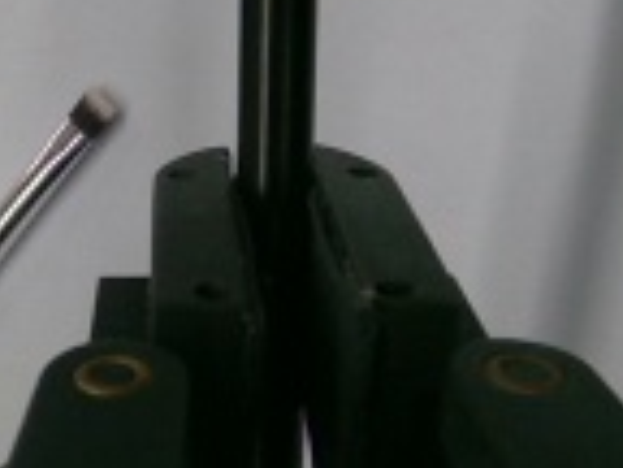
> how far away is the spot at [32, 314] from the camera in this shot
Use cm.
19.9
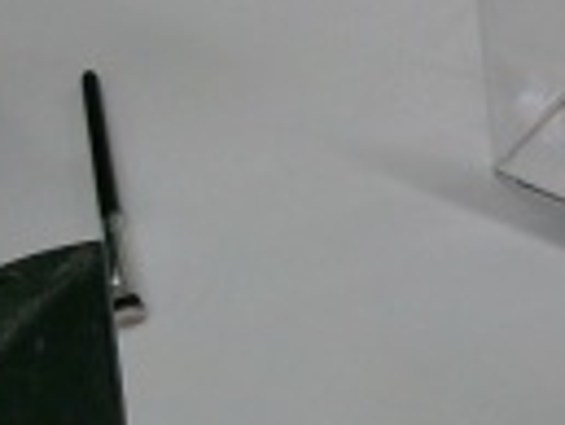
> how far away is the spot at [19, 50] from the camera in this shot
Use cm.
44.6
